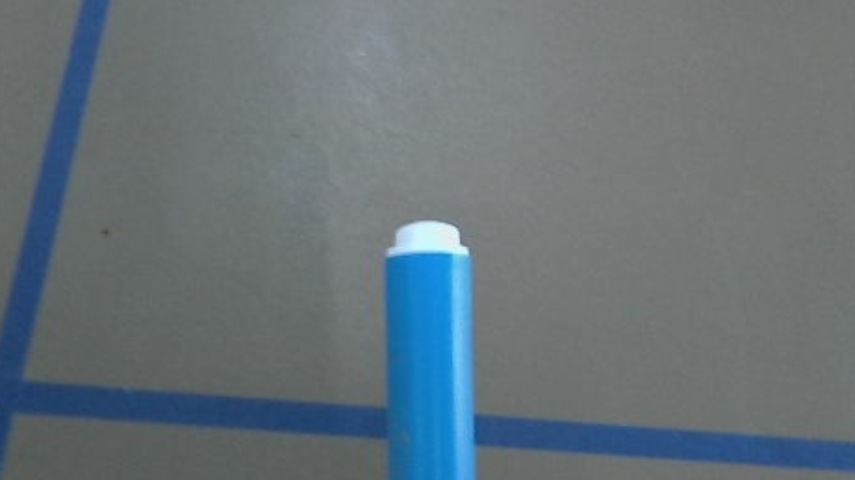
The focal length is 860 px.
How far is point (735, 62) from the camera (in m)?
0.351
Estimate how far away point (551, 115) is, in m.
0.331
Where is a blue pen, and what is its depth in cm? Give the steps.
Position in the image: (427, 269)
Edge pixels: (390, 450), (473, 448)
Size in pixels = √((473 − 390)² + (450 − 448)²) = 83 px
True size ≈ 1.5 cm
Depth = focal length × true size ÷ size in pixels = 860 × 1.5 ÷ 83 = 15.5 cm
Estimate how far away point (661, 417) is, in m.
0.292
